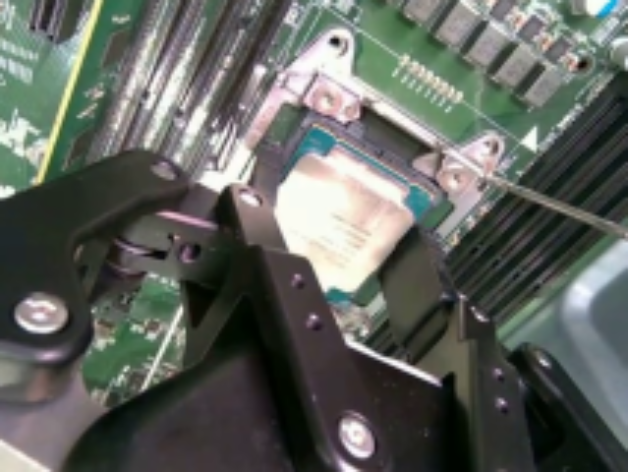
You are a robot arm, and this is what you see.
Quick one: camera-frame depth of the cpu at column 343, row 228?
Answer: 15 centimeters
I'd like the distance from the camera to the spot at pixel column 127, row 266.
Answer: 10 centimeters
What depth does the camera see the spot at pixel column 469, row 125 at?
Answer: 14 centimeters
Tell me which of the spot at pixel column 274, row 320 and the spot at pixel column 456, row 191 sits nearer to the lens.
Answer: the spot at pixel column 274, row 320
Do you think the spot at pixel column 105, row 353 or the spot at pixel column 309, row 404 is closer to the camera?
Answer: the spot at pixel column 309, row 404
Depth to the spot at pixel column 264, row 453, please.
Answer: 6 centimeters
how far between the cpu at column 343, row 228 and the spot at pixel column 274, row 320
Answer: 8 centimeters
